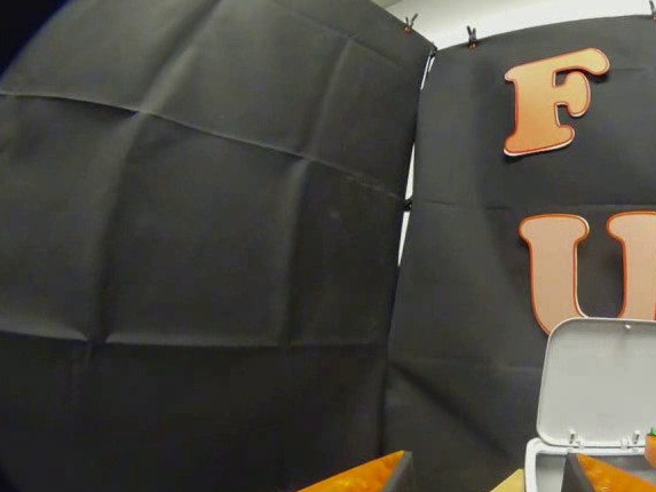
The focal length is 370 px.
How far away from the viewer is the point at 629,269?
530 mm

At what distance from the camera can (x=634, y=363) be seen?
0.332 meters

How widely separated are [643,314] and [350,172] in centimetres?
75.0

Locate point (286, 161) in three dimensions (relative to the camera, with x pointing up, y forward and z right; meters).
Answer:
(0.197, 0.765, -0.098)

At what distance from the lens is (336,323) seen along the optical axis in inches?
32.04

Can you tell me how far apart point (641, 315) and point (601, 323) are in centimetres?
28.4

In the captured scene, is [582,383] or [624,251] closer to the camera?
[582,383]

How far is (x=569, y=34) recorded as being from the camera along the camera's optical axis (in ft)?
2.532

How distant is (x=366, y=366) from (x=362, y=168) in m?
0.553

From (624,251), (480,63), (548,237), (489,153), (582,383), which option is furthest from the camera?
(480,63)

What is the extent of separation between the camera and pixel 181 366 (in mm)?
596

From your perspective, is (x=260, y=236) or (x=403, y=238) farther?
(x=403, y=238)

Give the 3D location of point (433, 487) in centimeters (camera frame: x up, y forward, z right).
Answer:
(-75.5, 78.1, 21.5)

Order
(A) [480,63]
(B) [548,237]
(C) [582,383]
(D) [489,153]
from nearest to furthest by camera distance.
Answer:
(C) [582,383]
(B) [548,237]
(D) [489,153]
(A) [480,63]

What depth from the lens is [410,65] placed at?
105.8cm

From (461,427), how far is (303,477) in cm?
43.8

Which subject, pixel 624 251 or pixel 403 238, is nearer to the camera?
pixel 624 251

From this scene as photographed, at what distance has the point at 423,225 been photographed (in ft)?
3.118

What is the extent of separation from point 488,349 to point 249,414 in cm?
57.5

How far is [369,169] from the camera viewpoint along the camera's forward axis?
917 millimetres

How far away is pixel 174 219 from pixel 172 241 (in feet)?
0.143

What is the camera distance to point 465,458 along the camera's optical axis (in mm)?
762

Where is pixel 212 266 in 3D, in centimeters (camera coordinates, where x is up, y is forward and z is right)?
(-3.5, 65.7, -21.8)
